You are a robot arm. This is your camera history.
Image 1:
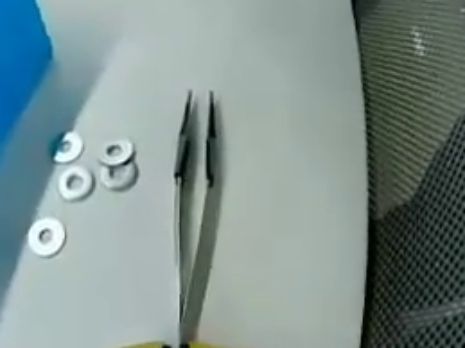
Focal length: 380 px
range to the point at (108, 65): 183 mm.
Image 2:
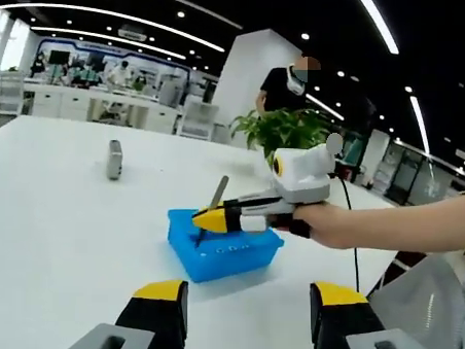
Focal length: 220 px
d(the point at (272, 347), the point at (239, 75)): 3637 mm.
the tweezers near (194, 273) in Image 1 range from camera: 136 mm.
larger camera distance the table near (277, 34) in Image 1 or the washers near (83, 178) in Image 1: The table.
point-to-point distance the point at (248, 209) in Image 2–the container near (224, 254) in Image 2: 69 mm.
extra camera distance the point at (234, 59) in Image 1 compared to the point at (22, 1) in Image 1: 52 mm.
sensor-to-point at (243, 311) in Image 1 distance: 131 mm.
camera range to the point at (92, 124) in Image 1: 164 mm.
